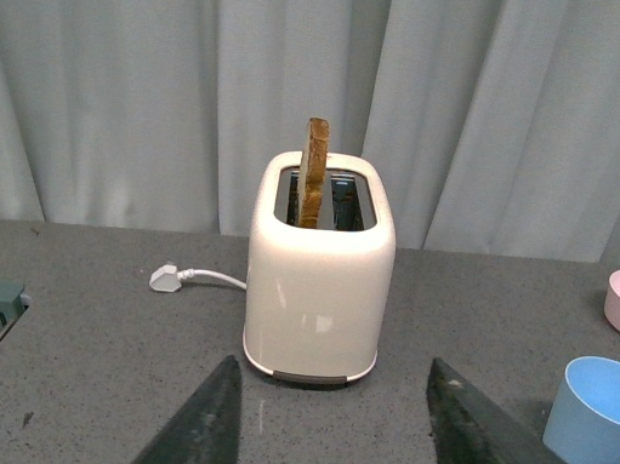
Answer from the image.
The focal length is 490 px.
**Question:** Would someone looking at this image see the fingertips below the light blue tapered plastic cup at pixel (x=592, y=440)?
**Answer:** no

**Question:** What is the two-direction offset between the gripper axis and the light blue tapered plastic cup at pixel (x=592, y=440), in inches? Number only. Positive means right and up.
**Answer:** (9.1, -8.8)

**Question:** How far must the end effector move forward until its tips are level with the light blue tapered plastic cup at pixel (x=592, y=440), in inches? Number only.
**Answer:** 7.2

